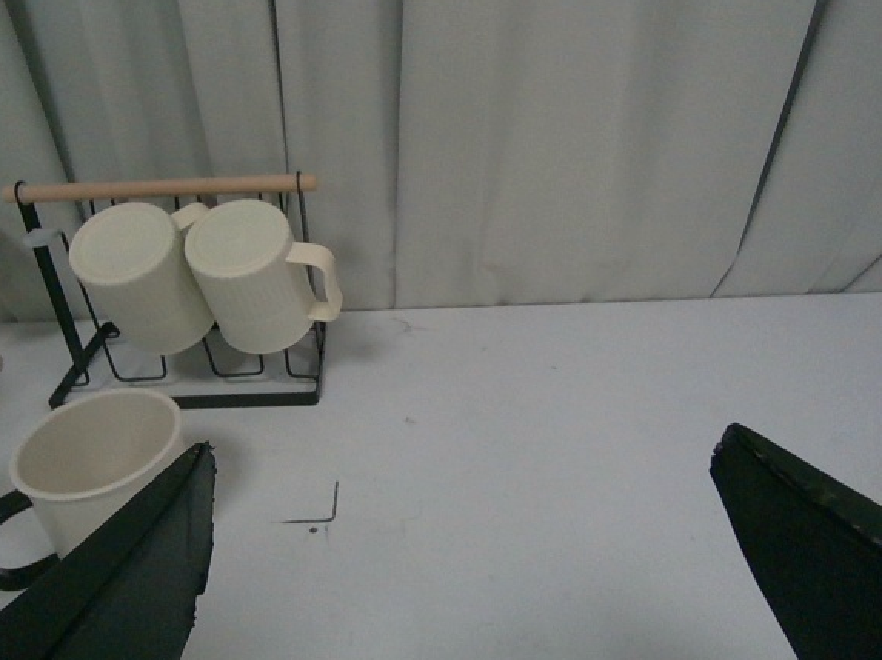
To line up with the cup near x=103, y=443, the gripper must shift left.
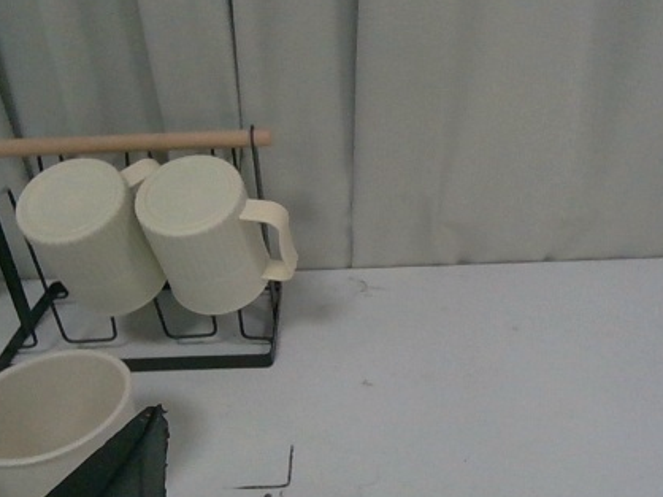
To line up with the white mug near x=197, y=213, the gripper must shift left.
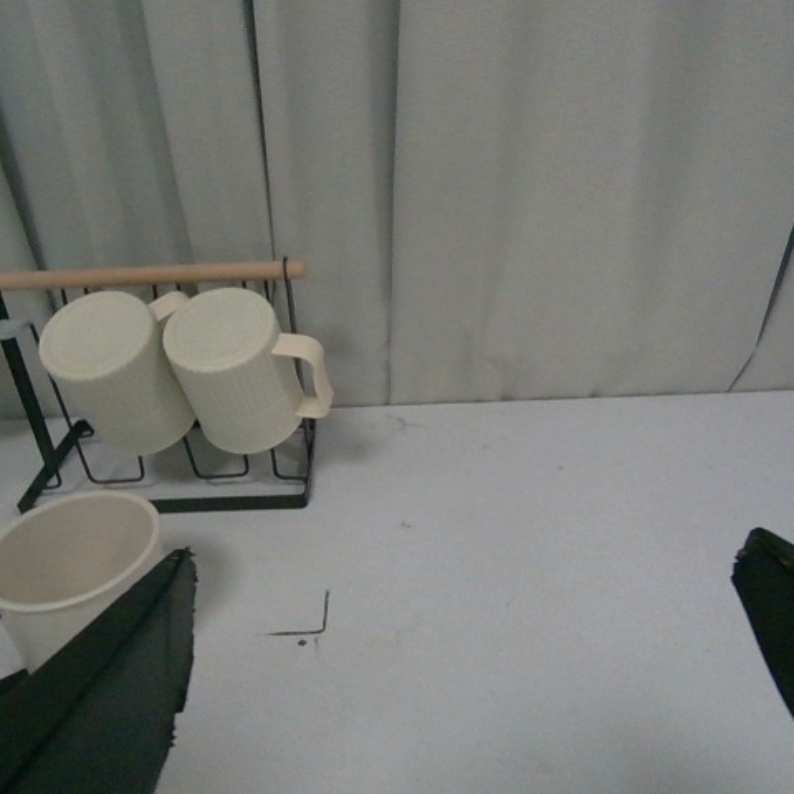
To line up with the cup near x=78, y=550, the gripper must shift left.
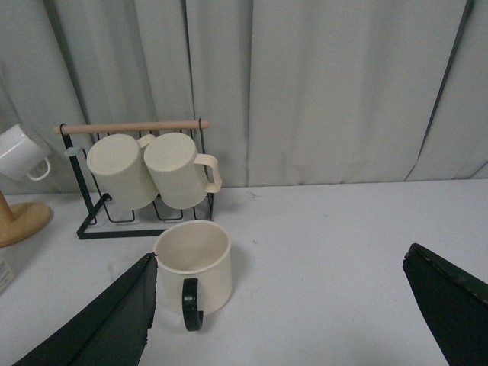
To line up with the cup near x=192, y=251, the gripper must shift left.
